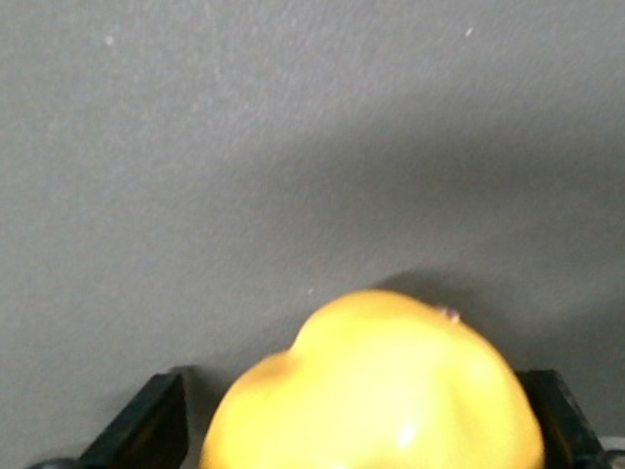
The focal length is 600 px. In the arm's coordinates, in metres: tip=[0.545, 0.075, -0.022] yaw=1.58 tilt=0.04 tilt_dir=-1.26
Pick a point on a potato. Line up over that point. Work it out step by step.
Potato: at (369, 426)
Going straight down, the gripper lands at: (359, 411)
Gap right in the picture ≈ 0.007 m
Gap up in the picture ≈ 0.021 m (measured in the arm's xy plane; from this camera angle, the point appears below the landing spot)
Picture right, in the arm's axes = (cos(yaw), sin(yaw)) = (cos(1.58), sin(1.58)) = (-0.009, 1.000)
Picture up, in the arm's axes = (-sin(yaw), cos(yaw)) = (-1.000, -0.009)
Move = gap right · picture right + gap up · picture up = 0.007 · (-0.009, 1.000) + 0.021 · (-1.000, -0.009) = (-0.021, 0.007) m
New position = tip + move = (0.545, 0.075) + (-0.021, 0.007) = (0.524, 0.082) m
Distance to move = √((-0.021)² + 0.007²) = 0.022 m
Lined up already (within 0.02 m)? 0.022 ≥ 0.02, so no
